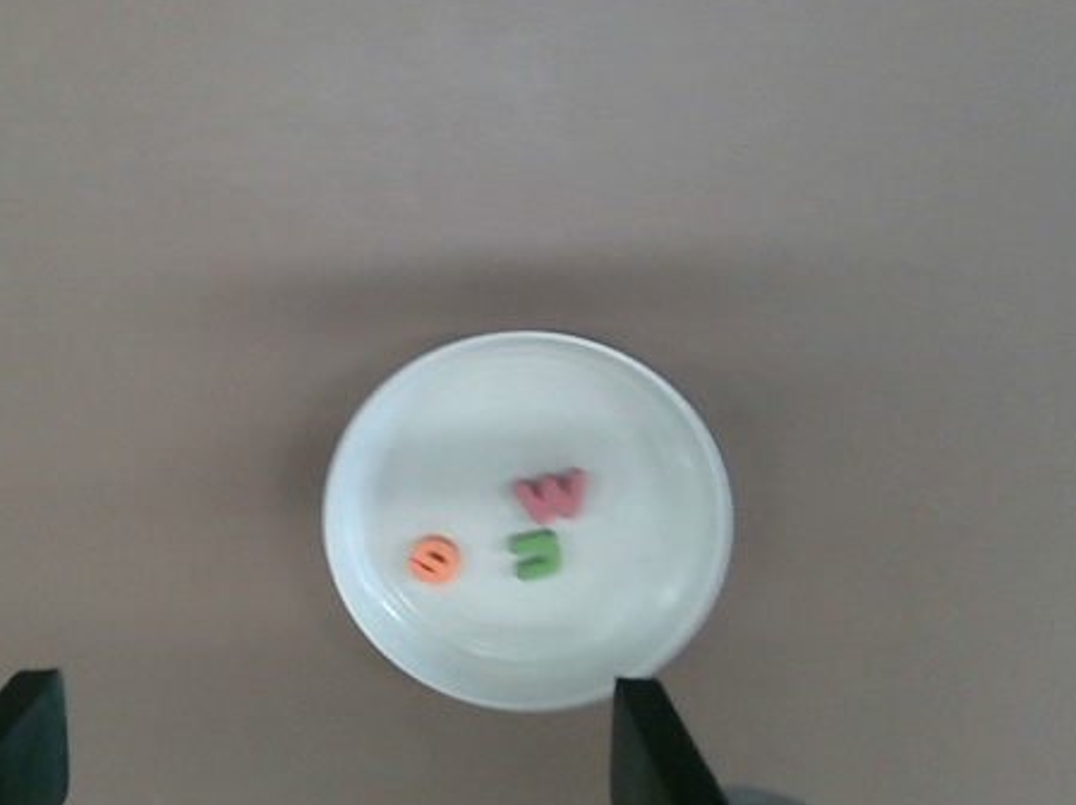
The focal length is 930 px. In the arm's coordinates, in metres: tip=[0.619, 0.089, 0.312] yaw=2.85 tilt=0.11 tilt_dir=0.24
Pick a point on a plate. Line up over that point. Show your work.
Plate: at (643, 473)
Going straight down, the gripper lands at: (439, 373)
Error right in the picture ≈ 0.101 m
Error up in the picture ≈ -0.052 m
Picture right, in the arm's axes = (cos(yaw), sin(yaw)) = (cos(2.85), sin(2.85)) = (-0.958, 0.287)
Picture up, in the arm's axes = (-sin(yaw), cos(yaw)) = (-0.287, -0.958)
Move = error right × picture right + error up × picture up = 0.101 × (-0.958, 0.287) + (-0.052) × (-0.287, -0.958) = (-0.082, 0.079) m
New position = tip + move = (0.619, 0.089) + (-0.082, 0.079) = (0.537, 0.168) m
Distance to move = √((-0.082)² + 0.079²) = 0.114 m
Lined up before the move (within 0.02 m)? 0.114 ≥ 0.02, so no
